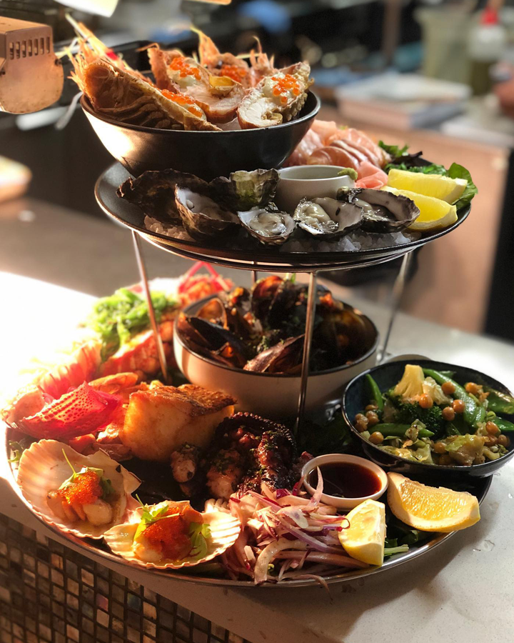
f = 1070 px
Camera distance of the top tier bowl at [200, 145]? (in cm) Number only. 89.9
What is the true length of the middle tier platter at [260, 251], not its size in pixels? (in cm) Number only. 29.2
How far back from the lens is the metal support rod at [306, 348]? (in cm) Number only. 95.5
